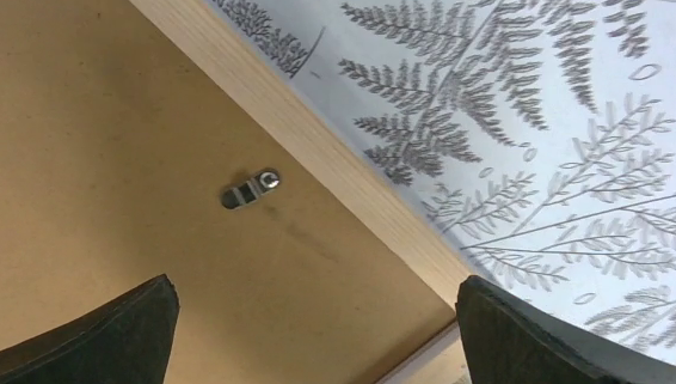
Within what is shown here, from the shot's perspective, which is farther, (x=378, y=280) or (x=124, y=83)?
(x=378, y=280)

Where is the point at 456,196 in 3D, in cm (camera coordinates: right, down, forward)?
(4.5, 0.2, 19.8)

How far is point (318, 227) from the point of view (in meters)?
0.188

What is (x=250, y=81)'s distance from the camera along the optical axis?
0.551 ft

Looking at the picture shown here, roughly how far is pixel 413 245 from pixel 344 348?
0.174 feet

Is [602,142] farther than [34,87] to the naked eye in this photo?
Yes

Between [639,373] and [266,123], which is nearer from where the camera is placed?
[639,373]

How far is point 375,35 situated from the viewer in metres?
0.178

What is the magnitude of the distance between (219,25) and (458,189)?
0.336ft

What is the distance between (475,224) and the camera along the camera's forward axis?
201 mm

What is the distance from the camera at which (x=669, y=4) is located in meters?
0.179

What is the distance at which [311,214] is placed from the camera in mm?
187

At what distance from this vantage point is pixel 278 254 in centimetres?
19.1

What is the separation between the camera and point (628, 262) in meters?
0.209

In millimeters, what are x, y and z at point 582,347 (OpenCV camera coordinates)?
(43, 28, 91)

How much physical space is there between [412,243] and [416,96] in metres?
0.052

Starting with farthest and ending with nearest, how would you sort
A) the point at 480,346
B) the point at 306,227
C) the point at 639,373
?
the point at 306,227
the point at 480,346
the point at 639,373

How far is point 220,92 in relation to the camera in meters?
0.172

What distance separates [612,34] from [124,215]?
181mm

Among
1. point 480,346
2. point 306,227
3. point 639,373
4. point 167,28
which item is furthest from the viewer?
point 306,227

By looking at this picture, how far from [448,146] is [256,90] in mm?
72

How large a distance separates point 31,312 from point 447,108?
0.583 feet

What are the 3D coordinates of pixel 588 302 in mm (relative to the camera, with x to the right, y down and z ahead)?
(103, 46, 214)
